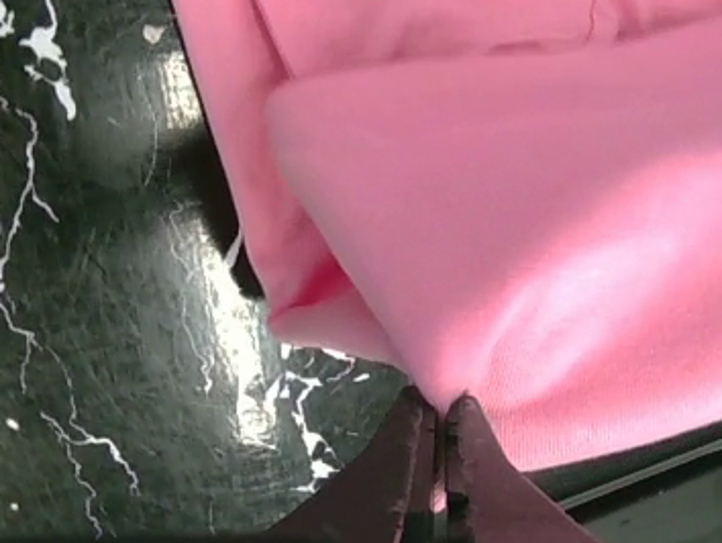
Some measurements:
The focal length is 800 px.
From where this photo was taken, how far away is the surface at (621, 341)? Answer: Roughly 15.1 centimeters
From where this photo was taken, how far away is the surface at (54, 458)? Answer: Roughly 27.7 centimeters
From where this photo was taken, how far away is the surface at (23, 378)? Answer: Roughly 26.7 centimeters
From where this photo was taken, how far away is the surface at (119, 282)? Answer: Roughly 27.0 centimeters
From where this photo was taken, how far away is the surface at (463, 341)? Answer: Roughly 13.3 centimeters
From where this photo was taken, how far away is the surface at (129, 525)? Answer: Roughly 29.2 centimeters
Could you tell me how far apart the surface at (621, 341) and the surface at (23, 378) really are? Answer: Roughly 19.8 centimeters
